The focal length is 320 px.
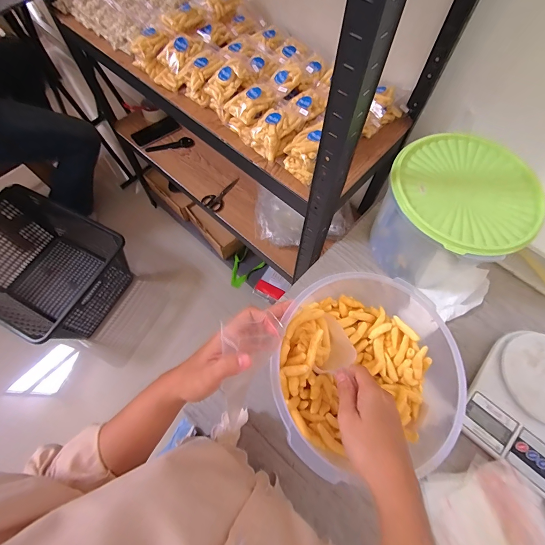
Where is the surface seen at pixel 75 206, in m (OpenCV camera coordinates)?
(-0.932, -0.316, 1.457)

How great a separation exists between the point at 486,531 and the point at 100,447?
488 mm

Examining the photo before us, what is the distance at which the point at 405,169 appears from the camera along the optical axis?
18.23 inches

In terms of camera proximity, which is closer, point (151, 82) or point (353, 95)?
point (353, 95)

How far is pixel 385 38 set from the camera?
0.946 feet

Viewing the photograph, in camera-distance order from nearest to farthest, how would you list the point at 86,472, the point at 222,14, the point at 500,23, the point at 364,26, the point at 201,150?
1. the point at 364,26
2. the point at 86,472
3. the point at 500,23
4. the point at 222,14
5. the point at 201,150

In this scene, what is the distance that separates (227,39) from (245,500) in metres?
0.815

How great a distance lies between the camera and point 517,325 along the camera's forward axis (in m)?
0.572

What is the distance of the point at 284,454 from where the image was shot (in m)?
0.488

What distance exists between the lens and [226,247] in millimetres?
1233

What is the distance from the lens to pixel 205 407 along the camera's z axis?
50.1 centimetres

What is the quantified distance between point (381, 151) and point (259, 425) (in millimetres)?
527

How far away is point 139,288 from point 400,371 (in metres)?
1.267

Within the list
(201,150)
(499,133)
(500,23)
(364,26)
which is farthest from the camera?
(201,150)

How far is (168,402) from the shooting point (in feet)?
1.039

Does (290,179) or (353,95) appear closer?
(353,95)

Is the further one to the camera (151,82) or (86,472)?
(151,82)

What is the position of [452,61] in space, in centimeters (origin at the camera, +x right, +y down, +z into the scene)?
(31.2, -36.9, 52.7)

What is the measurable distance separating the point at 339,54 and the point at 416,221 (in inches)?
9.27

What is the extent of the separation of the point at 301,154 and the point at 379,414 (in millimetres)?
405

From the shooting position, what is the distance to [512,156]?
1.588 feet

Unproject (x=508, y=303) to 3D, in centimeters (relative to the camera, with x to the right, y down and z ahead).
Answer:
(43.3, 5.3, 59.3)

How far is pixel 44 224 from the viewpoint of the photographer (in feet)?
4.683
